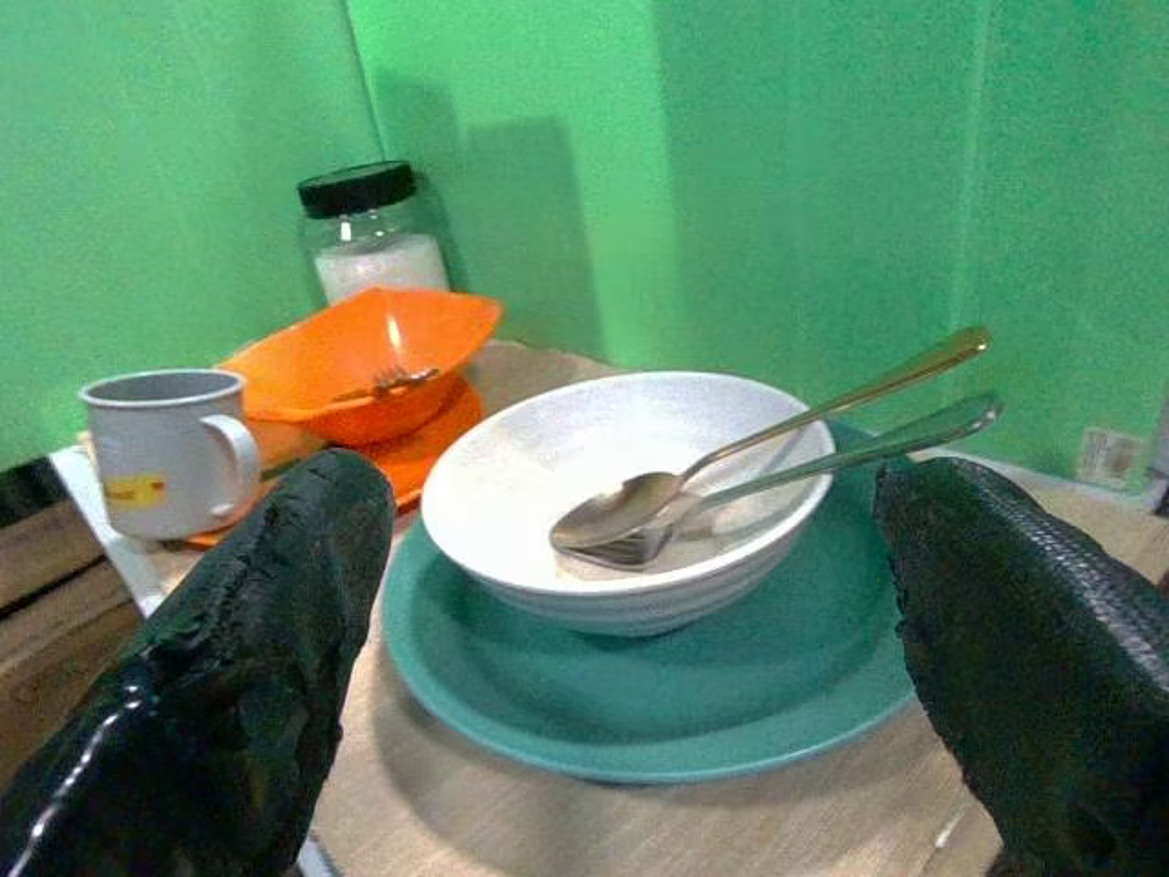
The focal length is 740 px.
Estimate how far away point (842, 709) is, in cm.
20.4
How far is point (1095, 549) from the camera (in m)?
0.071
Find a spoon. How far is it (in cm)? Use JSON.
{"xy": [607, 516], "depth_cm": 31.4}
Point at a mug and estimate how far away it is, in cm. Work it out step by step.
Pixel: (176, 452)
Endpoints: (98, 467), (250, 436)
Apparent span = √((250 − 98)² + (467 − 436)²) = 155 px
True span ≈ 7.9 cm
Distance = focal length × true span / apparent span = 740 × 7.9 / 155 = 37.7 cm
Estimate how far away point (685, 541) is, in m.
0.293
